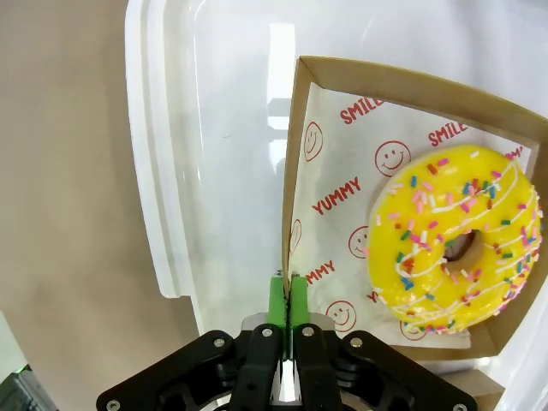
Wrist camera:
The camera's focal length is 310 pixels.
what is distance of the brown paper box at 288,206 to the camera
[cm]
Roughly 13.7 cm.

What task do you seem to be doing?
Possibly gripping the edge of the food box to move it.

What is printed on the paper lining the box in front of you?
It has red smiley faces and words such as "YUMMY" and "SMILE".

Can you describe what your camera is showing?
A yellow donut with sprinkles sits on printed paper in an open brown cardboard box, inside a pale plastic bin, with my black gripper and its green fingertips at the bottom of the view.

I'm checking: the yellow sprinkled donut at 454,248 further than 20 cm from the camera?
No.

